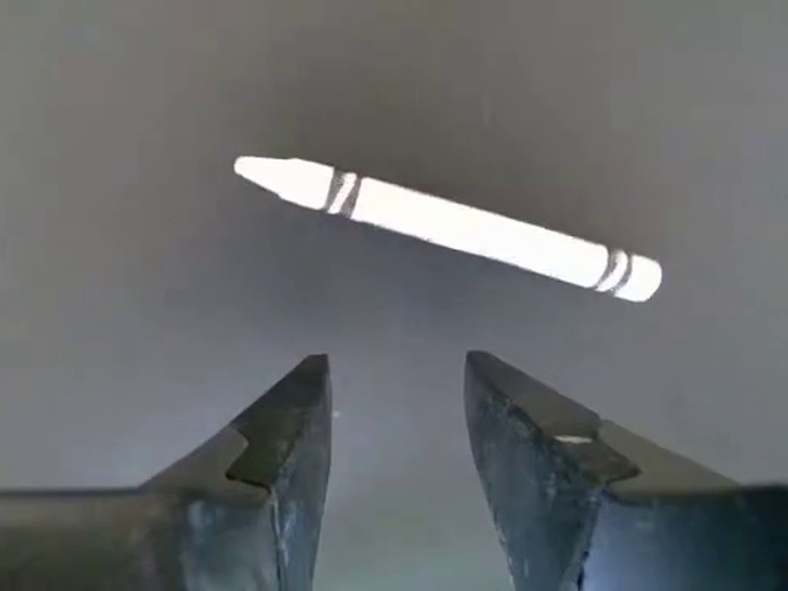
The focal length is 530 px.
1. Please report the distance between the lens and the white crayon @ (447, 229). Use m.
0.115 m
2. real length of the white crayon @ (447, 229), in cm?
9.8 cm
